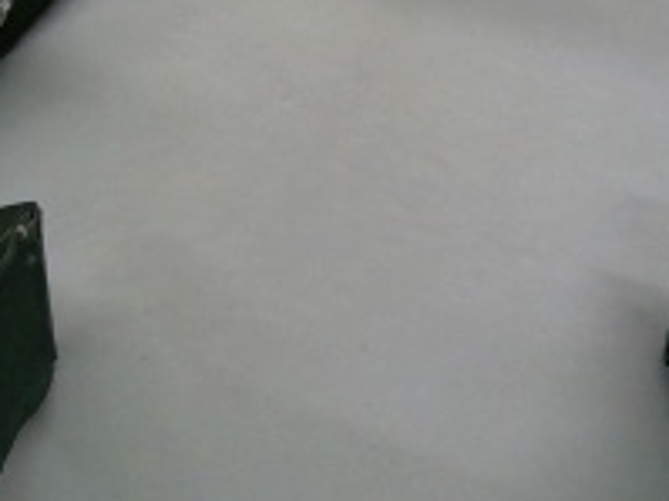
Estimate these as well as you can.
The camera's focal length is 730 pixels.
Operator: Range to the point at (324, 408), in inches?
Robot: around 4.1 inches
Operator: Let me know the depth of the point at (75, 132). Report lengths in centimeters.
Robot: around 12.1 centimeters
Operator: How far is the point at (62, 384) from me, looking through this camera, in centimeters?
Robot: around 10.4 centimeters
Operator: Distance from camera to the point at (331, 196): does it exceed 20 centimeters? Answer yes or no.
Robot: no
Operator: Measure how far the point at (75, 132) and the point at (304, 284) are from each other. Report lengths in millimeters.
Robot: around 47 millimeters
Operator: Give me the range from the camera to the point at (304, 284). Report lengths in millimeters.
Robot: around 112 millimeters
